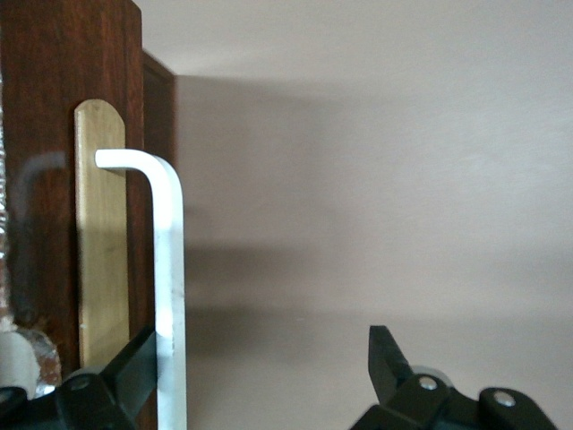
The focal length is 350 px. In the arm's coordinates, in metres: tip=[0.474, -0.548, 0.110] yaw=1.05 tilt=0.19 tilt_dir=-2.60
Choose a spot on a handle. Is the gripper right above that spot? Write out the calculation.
Handle: at (167, 296)
Going straight down, the gripper lands at: (301, 295)
Offset right in the image: about -0.030 m
Offset up in the image: about 0.032 m
Image right, in the arm's axes = (cos(yaw), sin(yaw)) = (cos(1.05), sin(1.05)) = (0.498, 0.867)
Image up, in the arm's axes = (-sin(yaw), cos(yaw)) = (-0.867, 0.498)
Move = offset right * image right + offset up * image up = -0.030 * (0.498, 0.867) + 0.032 * (-0.867, 0.498) = (-0.043, -0.010) m
Goal = tip + move = (0.474, -0.548) + (-0.043, -0.010) = (0.431, -0.558) m
Distance to move = sqrt((-0.043)^2 + (-0.010)^2) = 0.044 m
Lined up (within 0.02 m)? 0.044 >= 0.02, so no
